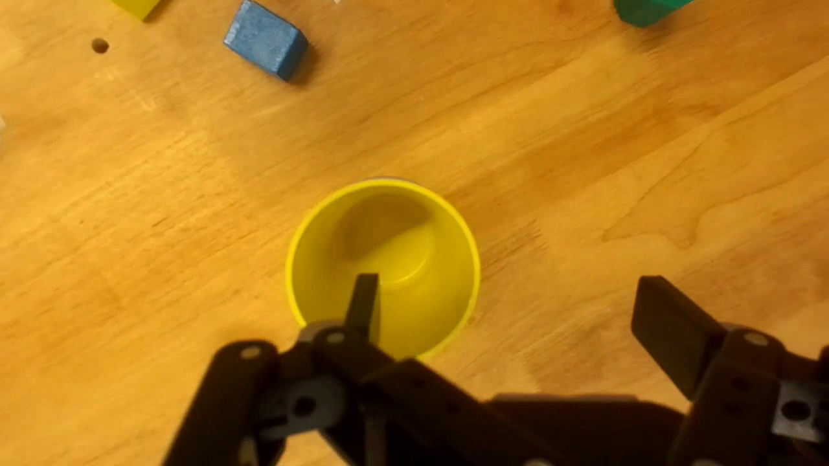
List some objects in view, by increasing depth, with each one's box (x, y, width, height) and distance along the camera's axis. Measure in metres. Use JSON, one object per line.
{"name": "blue wooden block", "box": [224, 0, 84, 82], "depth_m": 0.265}
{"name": "yellow cup", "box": [286, 178, 195, 181], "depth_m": 0.314}

